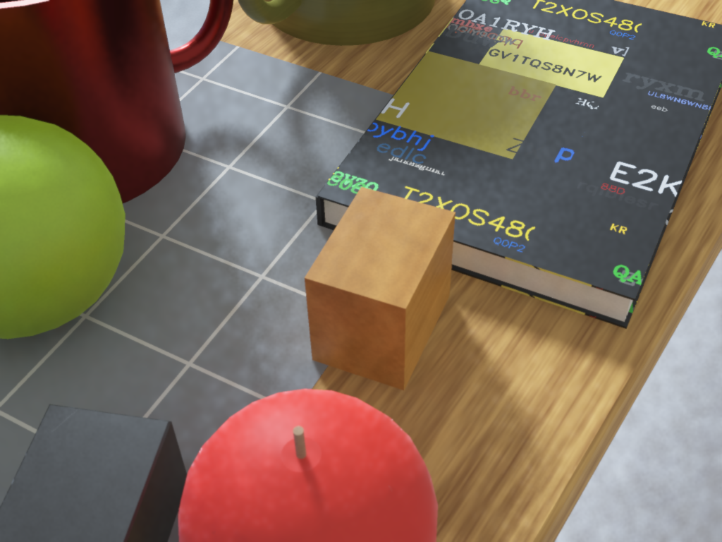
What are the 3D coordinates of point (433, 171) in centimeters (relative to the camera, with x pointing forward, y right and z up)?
(36.5, 2.8, 3.8)

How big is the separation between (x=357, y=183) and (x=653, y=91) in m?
0.14

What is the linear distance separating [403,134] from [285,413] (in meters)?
0.17

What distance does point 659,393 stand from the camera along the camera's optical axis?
115.3 centimetres

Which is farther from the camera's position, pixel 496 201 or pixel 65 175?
pixel 496 201

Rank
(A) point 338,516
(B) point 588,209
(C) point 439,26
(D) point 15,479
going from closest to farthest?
(A) point 338,516, (D) point 15,479, (B) point 588,209, (C) point 439,26

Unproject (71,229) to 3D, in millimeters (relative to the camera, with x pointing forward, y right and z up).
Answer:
(297, -90, 13)

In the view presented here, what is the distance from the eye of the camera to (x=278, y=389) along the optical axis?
316 millimetres

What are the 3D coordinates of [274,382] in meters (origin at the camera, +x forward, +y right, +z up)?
(0.318, -0.029, -0.037)

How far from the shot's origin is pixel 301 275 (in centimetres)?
35.1

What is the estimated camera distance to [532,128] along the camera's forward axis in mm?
381

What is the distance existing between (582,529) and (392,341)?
2.665 ft

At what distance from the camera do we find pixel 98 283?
1.032 ft

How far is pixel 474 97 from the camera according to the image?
0.40 m

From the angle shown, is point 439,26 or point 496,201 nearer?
point 496,201

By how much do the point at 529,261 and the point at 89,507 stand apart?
167mm

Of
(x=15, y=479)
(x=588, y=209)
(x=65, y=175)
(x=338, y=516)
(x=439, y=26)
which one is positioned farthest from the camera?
(x=439, y=26)

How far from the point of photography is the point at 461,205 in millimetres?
352

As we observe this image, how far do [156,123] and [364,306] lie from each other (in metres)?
0.13

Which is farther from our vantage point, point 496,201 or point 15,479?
point 496,201

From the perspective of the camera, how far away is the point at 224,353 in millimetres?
327

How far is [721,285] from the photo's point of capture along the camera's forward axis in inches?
49.97

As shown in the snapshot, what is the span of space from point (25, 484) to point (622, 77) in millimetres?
286
